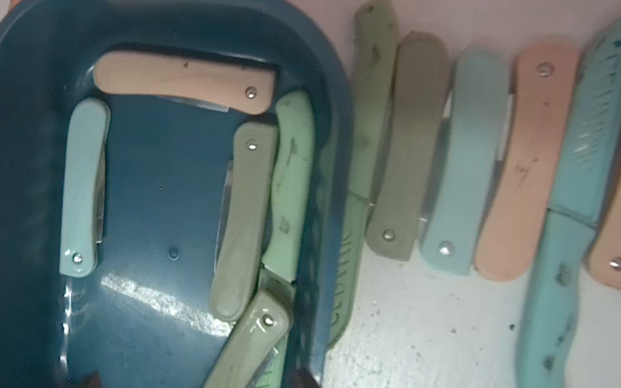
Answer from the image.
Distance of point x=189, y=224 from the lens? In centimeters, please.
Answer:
23.6
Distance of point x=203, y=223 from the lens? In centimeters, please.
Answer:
23.5
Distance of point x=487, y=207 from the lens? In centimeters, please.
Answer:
22.8
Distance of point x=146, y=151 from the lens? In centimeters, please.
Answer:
23.1
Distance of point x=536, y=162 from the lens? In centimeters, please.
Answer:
22.1
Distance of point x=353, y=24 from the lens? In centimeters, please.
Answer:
22.3
